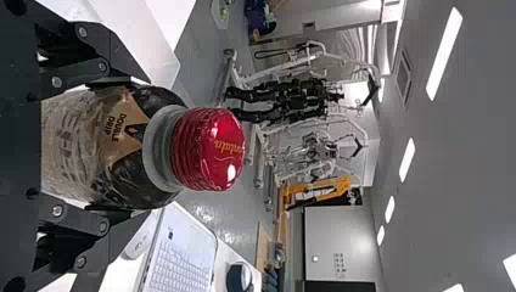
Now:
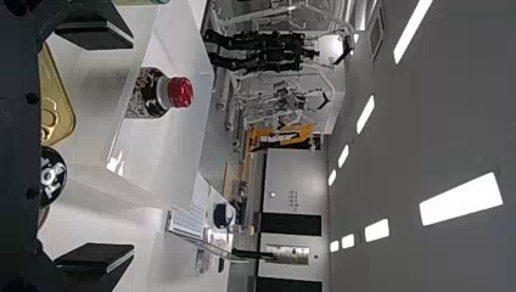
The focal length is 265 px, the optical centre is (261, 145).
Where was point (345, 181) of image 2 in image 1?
[395, 239]
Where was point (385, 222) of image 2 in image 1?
[458, 287]
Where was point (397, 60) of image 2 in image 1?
[431, 98]
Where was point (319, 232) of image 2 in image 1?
out of view
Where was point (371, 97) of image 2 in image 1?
[410, 141]
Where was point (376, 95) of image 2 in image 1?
[415, 138]
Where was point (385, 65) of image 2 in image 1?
[418, 104]
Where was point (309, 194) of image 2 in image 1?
[357, 256]
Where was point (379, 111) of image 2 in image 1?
[421, 155]
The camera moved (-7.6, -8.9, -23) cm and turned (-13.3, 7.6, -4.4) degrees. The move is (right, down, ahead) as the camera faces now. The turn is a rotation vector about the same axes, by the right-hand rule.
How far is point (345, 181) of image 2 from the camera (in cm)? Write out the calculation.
In image 1: (395, 239)
Lens distortion: small
With the camera's turn undone = (395, 239) rotated by (13.3, -7.6, 4.4) degrees = (343, 178)
Disparity in y = 178 - 181 = -3 px, too small to triangulate
Estimated depth ≈ 712.6 cm
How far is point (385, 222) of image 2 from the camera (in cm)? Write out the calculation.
In image 1: (458, 287)
Lens distortion: small
With the camera's turn undone = (458, 287) rotated by (13.3, -7.6, 4.4) degrees = (387, 219)
Disparity in y = 219 - 222 = -3 px, too small to triangulate
Estimated depth ≈ 437.6 cm
